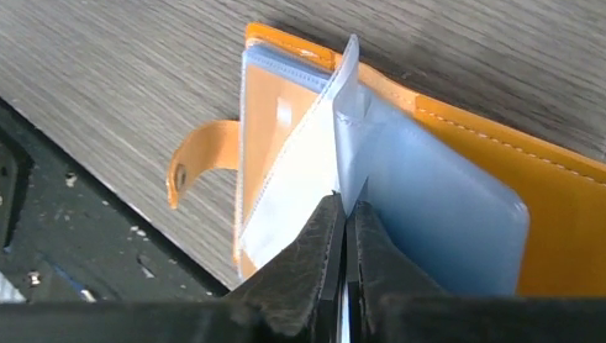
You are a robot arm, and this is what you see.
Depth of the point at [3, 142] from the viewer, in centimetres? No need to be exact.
about 32 centimetres

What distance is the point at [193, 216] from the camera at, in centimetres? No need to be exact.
about 25 centimetres

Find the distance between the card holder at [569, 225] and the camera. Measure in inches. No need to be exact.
about 5 inches

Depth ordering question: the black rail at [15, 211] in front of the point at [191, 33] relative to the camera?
no

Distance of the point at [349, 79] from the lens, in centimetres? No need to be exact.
about 14 centimetres

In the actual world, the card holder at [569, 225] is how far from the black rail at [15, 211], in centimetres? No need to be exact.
about 31 centimetres

